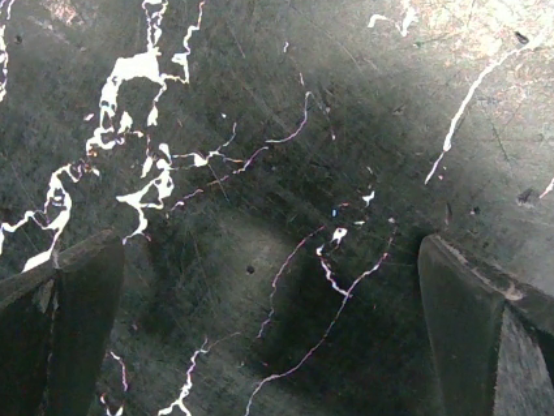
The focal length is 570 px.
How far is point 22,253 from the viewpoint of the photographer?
0.181m

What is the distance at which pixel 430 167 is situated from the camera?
148 mm

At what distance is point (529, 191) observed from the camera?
5.68 inches

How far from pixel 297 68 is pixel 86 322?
8.2 centimetres

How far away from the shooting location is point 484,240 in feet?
0.491

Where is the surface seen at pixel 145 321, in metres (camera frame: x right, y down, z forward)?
(-0.040, 0.035, 0.177)

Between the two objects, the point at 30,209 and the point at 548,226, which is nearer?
the point at 548,226

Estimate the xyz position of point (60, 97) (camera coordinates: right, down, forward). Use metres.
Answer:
(-0.064, -0.033, 0.167)

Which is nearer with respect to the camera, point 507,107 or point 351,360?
point 507,107

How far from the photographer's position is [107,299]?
139 mm

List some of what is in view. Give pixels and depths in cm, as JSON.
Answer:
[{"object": "table", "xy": [527, 17], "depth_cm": 13.6}]

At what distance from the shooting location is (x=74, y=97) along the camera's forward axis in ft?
0.544

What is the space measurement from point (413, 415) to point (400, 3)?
0.377 feet

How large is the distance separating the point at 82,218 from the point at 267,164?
6.0 centimetres

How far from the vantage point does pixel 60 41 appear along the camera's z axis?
163 mm

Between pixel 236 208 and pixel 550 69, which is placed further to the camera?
pixel 236 208

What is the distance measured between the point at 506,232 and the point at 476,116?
0.105 ft

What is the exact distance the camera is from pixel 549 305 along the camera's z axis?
9.3 cm
